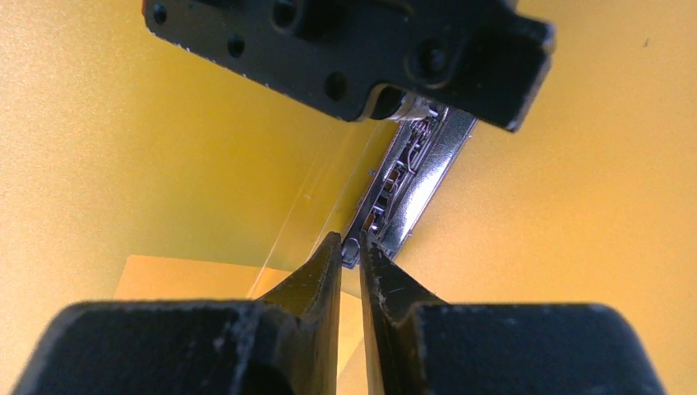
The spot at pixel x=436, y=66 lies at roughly 4 cm from the camera.
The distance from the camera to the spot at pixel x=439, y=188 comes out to 15 cm.
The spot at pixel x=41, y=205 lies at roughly 14 cm from the camera.
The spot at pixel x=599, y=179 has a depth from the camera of 15 cm.
